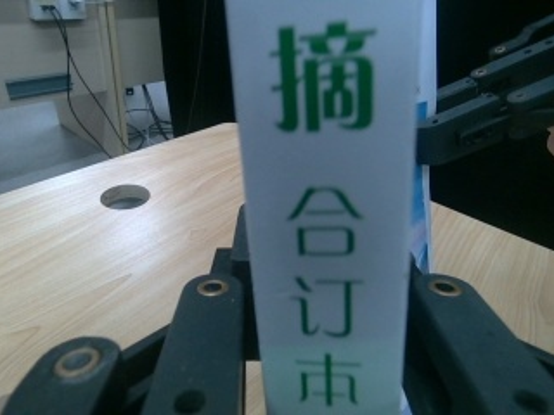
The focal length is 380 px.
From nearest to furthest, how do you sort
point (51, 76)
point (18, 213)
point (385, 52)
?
point (385, 52) → point (18, 213) → point (51, 76)

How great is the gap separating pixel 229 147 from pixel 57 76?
110.3cm

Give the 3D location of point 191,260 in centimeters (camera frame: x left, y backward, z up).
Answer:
(7.4, -32.0, -4.5)

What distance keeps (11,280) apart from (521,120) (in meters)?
0.344

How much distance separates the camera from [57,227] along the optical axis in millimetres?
335

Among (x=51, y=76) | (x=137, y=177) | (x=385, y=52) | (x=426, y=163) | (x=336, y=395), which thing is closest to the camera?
(x=385, y=52)

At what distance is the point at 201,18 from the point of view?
4.205ft

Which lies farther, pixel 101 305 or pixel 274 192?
pixel 101 305

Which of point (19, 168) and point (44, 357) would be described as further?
point (19, 168)

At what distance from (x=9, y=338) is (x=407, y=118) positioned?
28.7 centimetres

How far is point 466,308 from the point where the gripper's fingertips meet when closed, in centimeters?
5.3

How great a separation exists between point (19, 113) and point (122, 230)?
6.746 ft

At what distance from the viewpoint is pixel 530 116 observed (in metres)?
0.168

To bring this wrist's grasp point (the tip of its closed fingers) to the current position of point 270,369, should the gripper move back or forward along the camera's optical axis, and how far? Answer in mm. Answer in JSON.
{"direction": "back", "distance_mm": 50}

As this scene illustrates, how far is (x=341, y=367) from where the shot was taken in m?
0.062

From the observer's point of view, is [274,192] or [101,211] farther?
[101,211]

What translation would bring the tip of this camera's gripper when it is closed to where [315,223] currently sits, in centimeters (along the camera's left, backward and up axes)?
(0.2, 6.0, 0.4)

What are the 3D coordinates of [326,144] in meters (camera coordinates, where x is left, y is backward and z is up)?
(-0.006, -0.048, 0.008)

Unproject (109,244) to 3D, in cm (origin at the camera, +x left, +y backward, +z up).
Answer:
(14.7, -32.4, -3.3)

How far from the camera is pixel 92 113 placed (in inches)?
59.68

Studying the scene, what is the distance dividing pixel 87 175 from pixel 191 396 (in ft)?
1.376

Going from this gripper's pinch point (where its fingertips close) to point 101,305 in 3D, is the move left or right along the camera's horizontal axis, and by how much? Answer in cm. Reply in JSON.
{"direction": "left", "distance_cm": 13.6}

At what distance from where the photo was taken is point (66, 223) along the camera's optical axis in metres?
0.339

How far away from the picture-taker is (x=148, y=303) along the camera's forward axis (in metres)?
0.276

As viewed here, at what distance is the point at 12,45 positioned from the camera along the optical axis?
3.748 feet

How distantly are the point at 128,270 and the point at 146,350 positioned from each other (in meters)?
0.253

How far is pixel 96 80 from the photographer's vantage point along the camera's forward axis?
1391mm
